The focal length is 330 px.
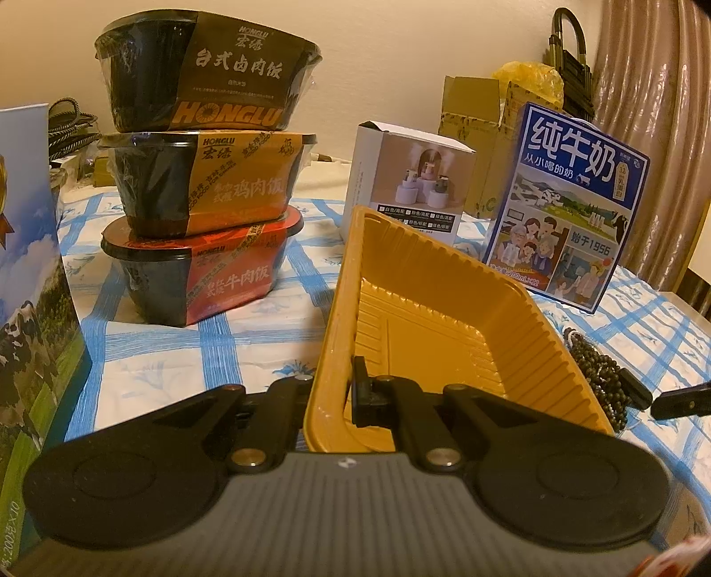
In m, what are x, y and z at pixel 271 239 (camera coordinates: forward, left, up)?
(0.304, 0.070, 0.040)

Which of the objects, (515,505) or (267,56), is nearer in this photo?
(515,505)

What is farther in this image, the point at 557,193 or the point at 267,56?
the point at 557,193

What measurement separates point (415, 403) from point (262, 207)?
24.7cm

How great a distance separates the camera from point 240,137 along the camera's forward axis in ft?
0.737

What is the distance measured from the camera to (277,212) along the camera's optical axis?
0.310 metres

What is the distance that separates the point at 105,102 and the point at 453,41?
1329 mm

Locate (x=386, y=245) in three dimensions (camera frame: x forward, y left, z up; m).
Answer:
(0.331, -0.040, 0.037)

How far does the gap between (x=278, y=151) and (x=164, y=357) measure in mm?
195

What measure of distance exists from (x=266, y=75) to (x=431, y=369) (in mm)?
280

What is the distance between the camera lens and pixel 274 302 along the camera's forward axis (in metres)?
0.339

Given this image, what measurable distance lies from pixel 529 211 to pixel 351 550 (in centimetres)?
50.7

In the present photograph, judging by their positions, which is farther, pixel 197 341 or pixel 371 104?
pixel 371 104

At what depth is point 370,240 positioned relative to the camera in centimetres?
32.9

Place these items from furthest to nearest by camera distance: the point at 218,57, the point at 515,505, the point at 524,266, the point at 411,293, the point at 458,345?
1. the point at 524,266
2. the point at 411,293
3. the point at 458,345
4. the point at 218,57
5. the point at 515,505

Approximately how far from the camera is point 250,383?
235mm

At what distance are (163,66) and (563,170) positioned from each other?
500 mm

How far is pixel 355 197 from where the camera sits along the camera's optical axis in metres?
0.444

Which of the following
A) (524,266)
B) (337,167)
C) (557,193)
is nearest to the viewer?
(557,193)

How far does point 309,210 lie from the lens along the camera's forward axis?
0.639m

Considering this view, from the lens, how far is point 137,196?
0.214 meters

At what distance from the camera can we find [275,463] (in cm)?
5.7

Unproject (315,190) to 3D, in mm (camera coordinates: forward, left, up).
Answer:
(780, 75, 222)
